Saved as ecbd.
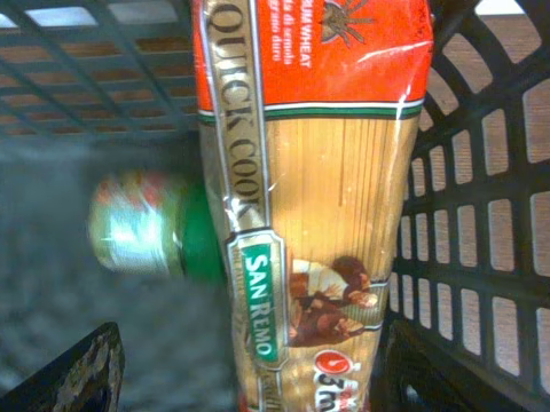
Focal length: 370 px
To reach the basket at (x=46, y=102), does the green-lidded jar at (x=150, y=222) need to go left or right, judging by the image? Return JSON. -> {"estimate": "left"}
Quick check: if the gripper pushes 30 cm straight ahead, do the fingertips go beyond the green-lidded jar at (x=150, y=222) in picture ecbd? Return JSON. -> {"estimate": true}
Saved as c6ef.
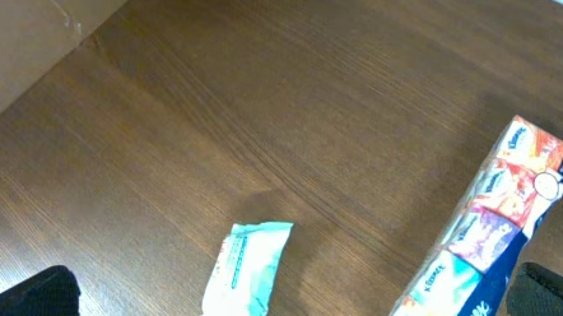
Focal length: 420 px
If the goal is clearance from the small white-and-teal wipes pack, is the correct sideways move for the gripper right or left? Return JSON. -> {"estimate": "right"}
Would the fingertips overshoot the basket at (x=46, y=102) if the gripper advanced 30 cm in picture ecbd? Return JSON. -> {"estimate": true}
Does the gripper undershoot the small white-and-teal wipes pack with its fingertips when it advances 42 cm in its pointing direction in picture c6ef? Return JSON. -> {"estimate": false}
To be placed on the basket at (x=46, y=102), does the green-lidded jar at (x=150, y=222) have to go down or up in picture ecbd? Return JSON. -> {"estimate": "up"}
